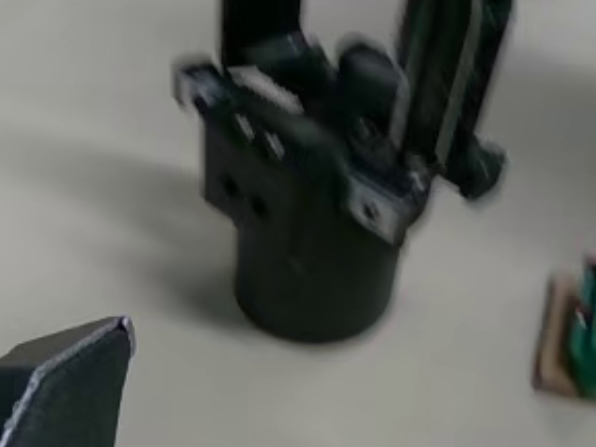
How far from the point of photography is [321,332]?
22.2cm

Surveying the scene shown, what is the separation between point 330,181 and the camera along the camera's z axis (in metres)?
0.187

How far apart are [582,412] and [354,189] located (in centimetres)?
9.0

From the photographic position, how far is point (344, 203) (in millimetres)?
193

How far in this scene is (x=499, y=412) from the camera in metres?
0.213

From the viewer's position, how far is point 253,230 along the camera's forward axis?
0.672ft

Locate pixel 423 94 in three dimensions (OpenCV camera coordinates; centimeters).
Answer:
(2.8, -2.9, 18.2)

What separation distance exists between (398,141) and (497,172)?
0.086ft

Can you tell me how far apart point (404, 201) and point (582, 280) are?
0.310 feet

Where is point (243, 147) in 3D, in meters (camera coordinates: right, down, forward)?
(-0.012, -0.017, 0.190)

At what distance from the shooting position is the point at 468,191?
0.197 meters

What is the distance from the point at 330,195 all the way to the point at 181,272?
0.241 feet

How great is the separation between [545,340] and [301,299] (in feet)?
0.239

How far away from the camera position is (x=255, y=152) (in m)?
0.188

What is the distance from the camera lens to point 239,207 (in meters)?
0.203

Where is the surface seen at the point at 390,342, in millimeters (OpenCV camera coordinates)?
(26, 34, 232)

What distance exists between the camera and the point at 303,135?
186mm
